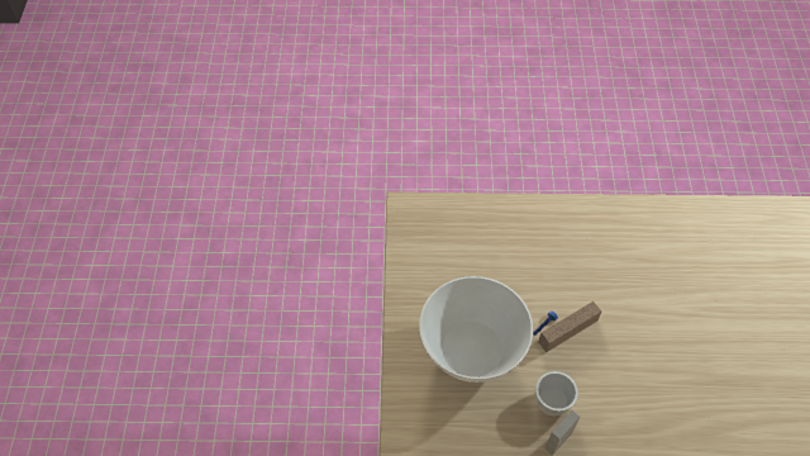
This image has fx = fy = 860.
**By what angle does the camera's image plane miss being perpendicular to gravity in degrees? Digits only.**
33

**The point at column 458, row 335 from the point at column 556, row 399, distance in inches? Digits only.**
6

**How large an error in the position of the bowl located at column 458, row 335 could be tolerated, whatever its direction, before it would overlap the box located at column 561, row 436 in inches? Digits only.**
3

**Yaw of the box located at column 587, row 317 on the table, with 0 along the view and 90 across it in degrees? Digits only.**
58

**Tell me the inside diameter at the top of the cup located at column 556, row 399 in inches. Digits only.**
2

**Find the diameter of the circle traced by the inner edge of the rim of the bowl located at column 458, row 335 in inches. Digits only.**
6

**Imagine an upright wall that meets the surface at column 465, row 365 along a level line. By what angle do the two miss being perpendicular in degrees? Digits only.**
0

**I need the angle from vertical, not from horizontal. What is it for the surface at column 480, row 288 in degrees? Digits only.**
17

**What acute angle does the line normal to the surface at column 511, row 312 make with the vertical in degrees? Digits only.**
68

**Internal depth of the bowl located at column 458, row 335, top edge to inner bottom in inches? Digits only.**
3

